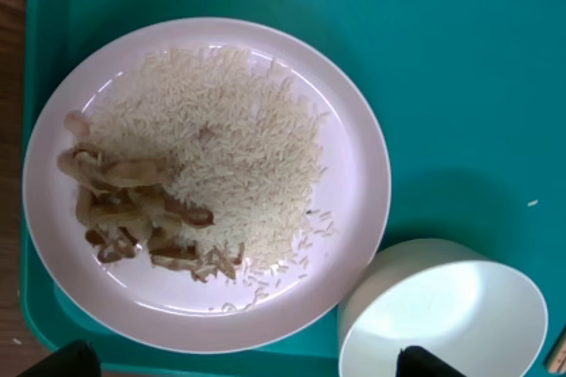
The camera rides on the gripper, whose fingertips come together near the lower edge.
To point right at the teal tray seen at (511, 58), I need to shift 13.7 centimeters right and 4.2 centimeters up.
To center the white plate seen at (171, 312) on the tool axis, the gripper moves 4.6 centimeters left and 10.0 centimeters down.
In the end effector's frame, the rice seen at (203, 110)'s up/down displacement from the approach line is 2.1 centimeters up.
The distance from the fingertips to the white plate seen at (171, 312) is 17.8 centimeters.
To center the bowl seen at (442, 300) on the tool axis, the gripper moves 12.6 centimeters right and 10.7 centimeters down.
